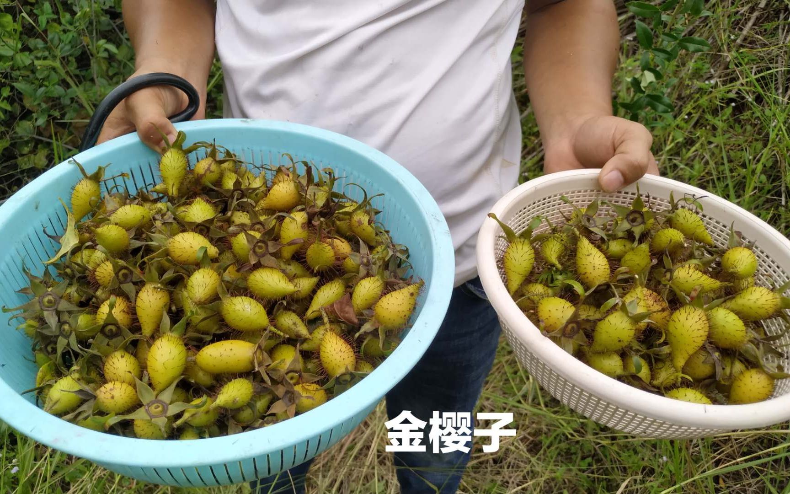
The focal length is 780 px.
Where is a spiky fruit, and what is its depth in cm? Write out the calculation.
Position in the image: (685, 333)
Edge pixels: (676, 368), (693, 306)
Span in pixels = √((693 − 676)² + (368 − 306)²) = 64 px
True span ≈ 3.7 cm
Distance = focal length × true span ÷ span in pixels = 780 × 3.7 ÷ 64 = 45.1 cm
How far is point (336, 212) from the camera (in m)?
0.47
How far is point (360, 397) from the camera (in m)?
0.38
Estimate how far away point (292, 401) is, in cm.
40.3
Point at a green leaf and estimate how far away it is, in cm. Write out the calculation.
Position in the image: (67, 236)
Edge pixels: (55, 261), (70, 211)
Span in pixels = √((70 − 55)² + (261 − 211)²) = 52 px
True span ≈ 3.1 cm
Distance = focal length × true span ÷ span in pixels = 780 × 3.1 ÷ 52 = 46.5 cm
